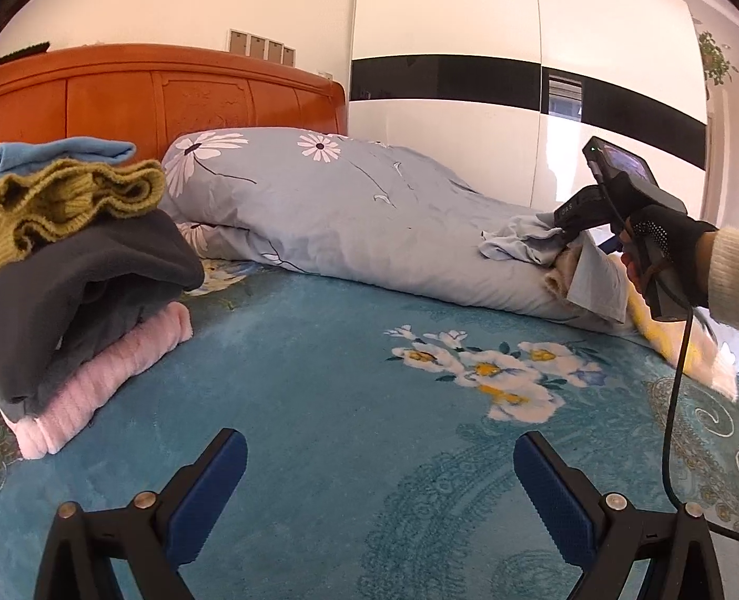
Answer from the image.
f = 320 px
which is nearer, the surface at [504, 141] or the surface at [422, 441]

The surface at [422, 441]

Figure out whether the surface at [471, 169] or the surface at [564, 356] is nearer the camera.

The surface at [564, 356]

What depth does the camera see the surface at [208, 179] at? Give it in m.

0.571m

